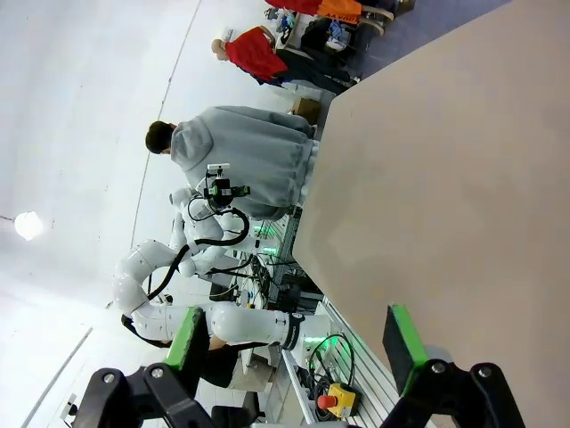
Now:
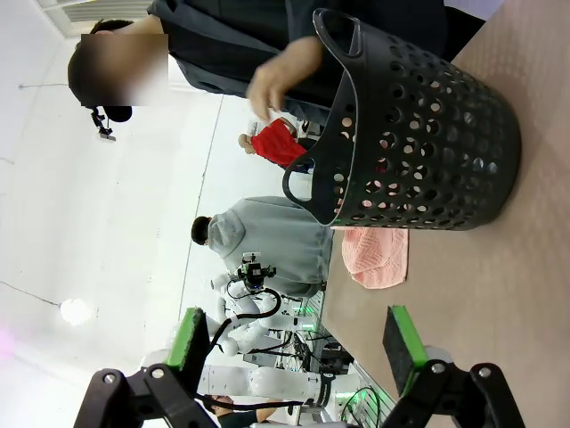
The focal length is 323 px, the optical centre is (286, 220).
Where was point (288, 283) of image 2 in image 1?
[254, 205]
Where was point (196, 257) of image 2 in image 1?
[154, 167]
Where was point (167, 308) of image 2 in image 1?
[123, 218]
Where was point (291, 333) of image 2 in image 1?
[252, 255]
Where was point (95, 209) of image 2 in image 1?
[54, 115]
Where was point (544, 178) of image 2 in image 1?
out of view
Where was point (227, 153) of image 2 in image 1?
[198, 59]
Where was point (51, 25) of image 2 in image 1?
out of view
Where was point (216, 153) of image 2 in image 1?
[186, 58]
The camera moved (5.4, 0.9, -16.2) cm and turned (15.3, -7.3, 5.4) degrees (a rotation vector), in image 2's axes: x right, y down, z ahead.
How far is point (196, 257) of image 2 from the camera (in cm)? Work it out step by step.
Same point in image 1: (154, 167)
Lens distortion: too large to triangulate
Estimated depth ≈ 450.9 cm
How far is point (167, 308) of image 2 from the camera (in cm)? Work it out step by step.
Same point in image 1: (123, 218)
Lens distortion: too large to triangulate
Estimated depth ≈ 443.2 cm
